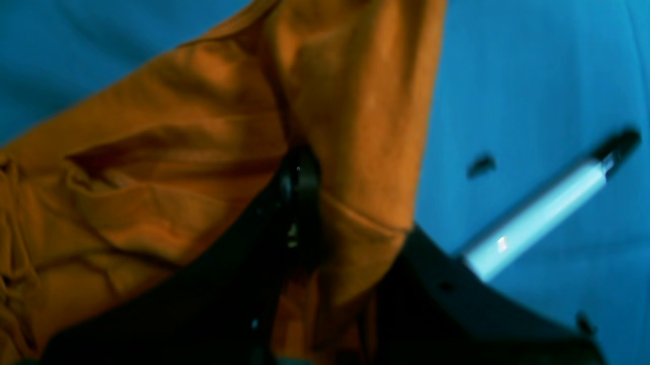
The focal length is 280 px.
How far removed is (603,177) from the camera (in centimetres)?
17.6

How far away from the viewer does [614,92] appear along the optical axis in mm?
183

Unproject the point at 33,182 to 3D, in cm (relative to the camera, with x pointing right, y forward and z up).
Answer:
(-14.7, 13.8, 0.0)

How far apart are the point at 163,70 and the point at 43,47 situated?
94 mm

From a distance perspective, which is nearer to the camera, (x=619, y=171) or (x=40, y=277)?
(x=40, y=277)

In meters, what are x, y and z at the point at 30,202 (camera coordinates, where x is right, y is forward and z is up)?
(-0.148, 0.137, -0.010)

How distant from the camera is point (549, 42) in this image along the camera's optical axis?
0.594 feet

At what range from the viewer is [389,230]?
81 mm

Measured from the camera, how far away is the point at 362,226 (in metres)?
0.08

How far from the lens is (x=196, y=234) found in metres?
0.14

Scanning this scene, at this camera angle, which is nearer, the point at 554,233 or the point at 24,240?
the point at 24,240

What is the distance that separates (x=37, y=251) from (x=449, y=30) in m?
0.26

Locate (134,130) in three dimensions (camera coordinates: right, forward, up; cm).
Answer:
(-9.2, 13.3, 2.6)

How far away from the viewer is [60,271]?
13.5 centimetres

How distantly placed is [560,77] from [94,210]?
0.28 m

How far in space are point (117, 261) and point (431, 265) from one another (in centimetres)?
14.8

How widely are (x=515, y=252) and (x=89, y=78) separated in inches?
10.90

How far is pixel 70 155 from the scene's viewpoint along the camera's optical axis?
13.4 cm

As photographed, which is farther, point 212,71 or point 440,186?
point 440,186

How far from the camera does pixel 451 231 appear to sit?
17.7 centimetres

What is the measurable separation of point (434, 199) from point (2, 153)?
23.5cm
